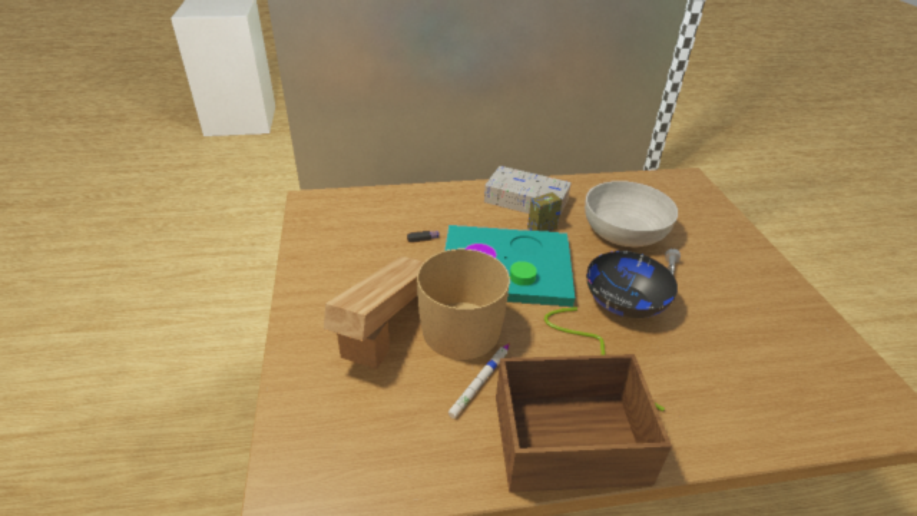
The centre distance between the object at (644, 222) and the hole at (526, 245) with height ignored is 19.9 cm.
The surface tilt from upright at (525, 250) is 84 degrees.
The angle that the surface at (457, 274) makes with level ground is 88 degrees.
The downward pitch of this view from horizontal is 39 degrees.
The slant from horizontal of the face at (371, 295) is 21 degrees.
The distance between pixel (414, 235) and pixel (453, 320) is 28.3 cm.
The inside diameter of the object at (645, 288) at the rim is 12.9 cm.
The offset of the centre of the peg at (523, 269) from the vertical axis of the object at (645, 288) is 15.9 cm.
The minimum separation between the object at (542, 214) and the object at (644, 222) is 4.3 cm.
